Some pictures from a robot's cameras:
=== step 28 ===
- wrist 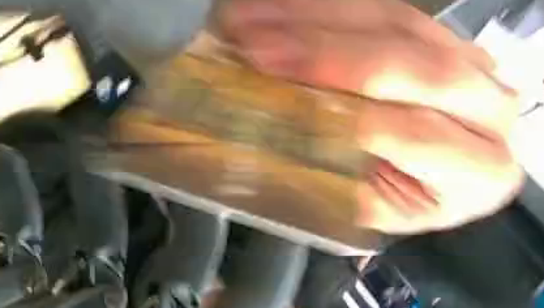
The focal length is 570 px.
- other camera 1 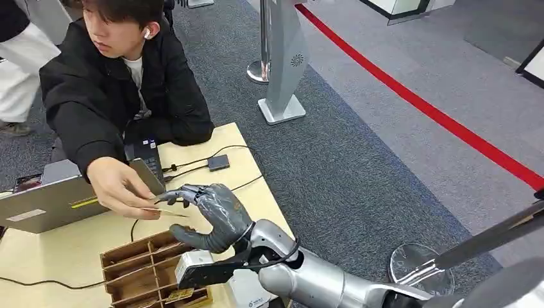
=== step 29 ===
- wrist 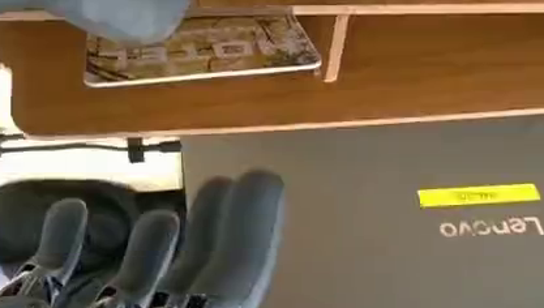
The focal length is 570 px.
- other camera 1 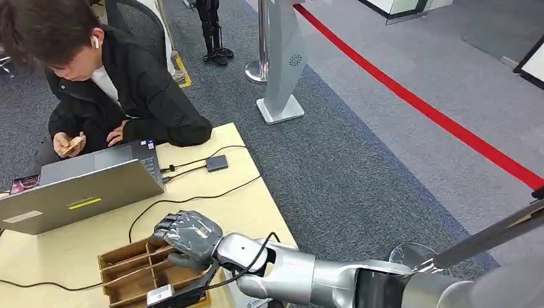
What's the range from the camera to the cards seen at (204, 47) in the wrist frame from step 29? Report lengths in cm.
approximately 14.2 cm
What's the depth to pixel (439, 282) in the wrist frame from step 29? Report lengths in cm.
approximately 34.3 cm
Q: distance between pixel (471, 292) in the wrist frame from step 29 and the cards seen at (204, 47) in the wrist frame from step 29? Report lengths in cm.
approximately 26.2 cm
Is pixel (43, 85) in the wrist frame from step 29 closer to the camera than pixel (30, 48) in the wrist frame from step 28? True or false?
true
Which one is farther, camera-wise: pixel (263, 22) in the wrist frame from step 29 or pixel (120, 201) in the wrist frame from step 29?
pixel (120, 201) in the wrist frame from step 29
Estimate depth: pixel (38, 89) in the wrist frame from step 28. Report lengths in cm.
approximately 58.8 cm
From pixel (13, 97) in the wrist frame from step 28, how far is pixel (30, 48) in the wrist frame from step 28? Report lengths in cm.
approximately 7.9 cm
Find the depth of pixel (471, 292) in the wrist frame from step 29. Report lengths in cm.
approximately 34.2 cm
